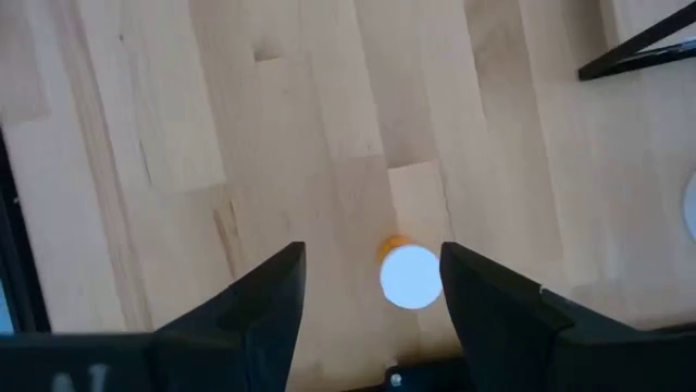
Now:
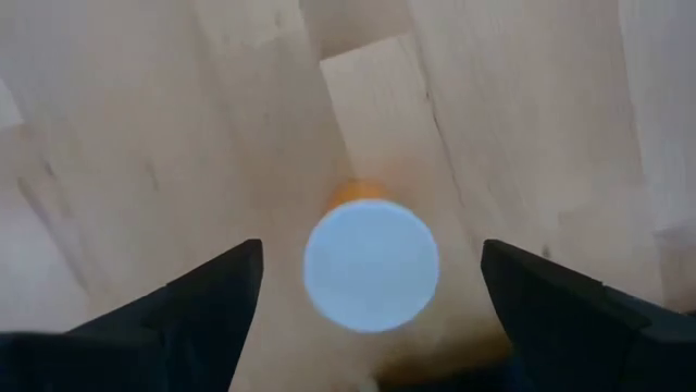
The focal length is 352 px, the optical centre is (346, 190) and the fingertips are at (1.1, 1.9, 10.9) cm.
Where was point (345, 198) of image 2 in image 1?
[396, 245]
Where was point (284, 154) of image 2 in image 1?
[361, 217]
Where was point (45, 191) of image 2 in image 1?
[226, 218]
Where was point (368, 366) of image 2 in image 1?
[393, 350]
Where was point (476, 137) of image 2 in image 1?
[468, 219]
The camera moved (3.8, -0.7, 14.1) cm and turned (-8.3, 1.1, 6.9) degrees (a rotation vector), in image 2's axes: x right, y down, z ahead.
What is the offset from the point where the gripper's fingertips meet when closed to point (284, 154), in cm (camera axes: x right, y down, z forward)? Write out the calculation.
Match in image 1: (361, 217)
Lens distortion: small
With the camera's turn undone = (361, 217) rotated by (8.3, -1.1, -6.9) degrees = (354, 164)
Disparity in x = 354 − 284 = 70 px
Pixels from centre = 354 − 346 = 8 px
Depth = (focal length × move right − pixels from centre × move ahead) ÷ disparity = (352 × 3.8 − 8 × 14.1) ÷ 70 = (1337.6 − 112.8) ÷ 70 = 1224.8 ÷ 70 = 17.5 cm
Right of the camera = (x − centre x) × depth ÷ focal length = (284 − 346) × 17.5 ÷ 352 = -3.1 cm
Down from the camera = (y − centre y) × depth ÷ focal length = (154 − 190) × 17.5 ÷ 352 = -1.8 cm
From the fingertips = (right, down, depth) − fingertips = (-3.1, -1.8, 17.5) − (1.1, 1.9, 10.9) = (-4.2, -3.7, 6.6) cm
Between the fingers? no
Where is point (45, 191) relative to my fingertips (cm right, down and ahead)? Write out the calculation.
Match in image 1: (226, 218)
Lens distortion: small
With the camera's turn undone = (226, 218) rotated by (8.3, -1.1, -6.9) degrees = (220, 182)
Disparity in x = 220 − 45 = 175 px
Pixels from centre = 220 − 346 = -126 px
Depth = (focal length × move right − pixels from centre × move ahead) ÷ disparity = (352 × 3.8 − (-126) × 14.1) ÷ 175 = (1337.6 − (-1776.6)) ÷ 175 = 3114.2 ÷ 175 = 17.8 cm
Right of the camera ≈ -15.5 cm
Down from the camera ≈ 0.0 cm
From the fingertips = (right, down, depth) − fingertips = (-15.5, 0.0, 17.8) − (1.1, 1.9, 10.9) = (-16.6, -1.9, 6.9) cm
Between the fingers? no
